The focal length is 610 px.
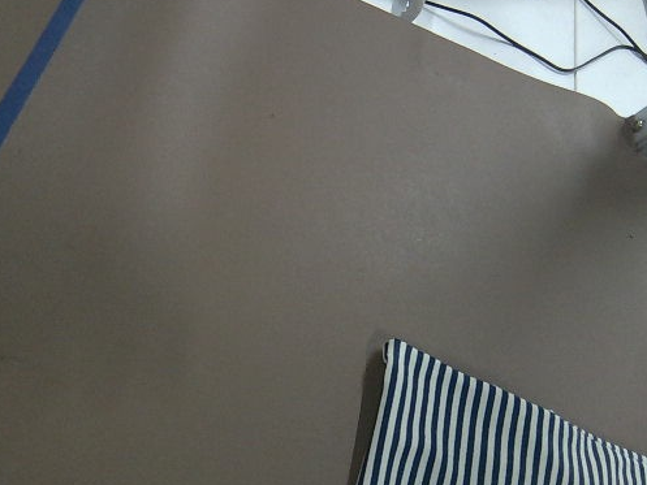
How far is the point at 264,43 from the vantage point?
1.167 feet

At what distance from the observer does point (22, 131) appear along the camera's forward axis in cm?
28.2

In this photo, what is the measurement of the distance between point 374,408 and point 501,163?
0.601 feet

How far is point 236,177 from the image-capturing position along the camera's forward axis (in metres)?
0.31

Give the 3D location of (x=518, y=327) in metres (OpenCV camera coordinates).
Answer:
(0.108, 0.047, 0.340)

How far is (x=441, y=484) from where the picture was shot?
0.940 ft

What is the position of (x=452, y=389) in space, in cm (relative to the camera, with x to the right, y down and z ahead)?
(6.5, 7.4, 30.9)

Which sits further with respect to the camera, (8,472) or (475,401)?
(475,401)

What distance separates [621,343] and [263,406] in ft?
0.73

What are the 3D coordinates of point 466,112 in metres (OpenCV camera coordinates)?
(0.092, -0.084, 0.392)

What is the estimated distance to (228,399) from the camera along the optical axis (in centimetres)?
26.8

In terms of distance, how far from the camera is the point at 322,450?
0.899 feet

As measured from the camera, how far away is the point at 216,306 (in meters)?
0.28

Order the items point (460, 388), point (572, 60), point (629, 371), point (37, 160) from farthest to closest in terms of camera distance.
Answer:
point (572, 60), point (629, 371), point (460, 388), point (37, 160)

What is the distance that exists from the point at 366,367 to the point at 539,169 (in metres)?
0.19

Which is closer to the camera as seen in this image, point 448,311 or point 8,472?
point 8,472

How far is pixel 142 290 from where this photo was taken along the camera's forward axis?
0.27 metres

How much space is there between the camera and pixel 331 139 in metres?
0.34

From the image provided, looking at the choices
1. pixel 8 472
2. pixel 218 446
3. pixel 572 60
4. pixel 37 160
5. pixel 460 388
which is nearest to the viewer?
pixel 8 472

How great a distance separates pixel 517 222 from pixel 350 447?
175mm

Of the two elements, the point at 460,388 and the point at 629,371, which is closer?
the point at 460,388

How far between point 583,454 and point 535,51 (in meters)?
0.43

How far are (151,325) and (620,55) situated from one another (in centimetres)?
60.7
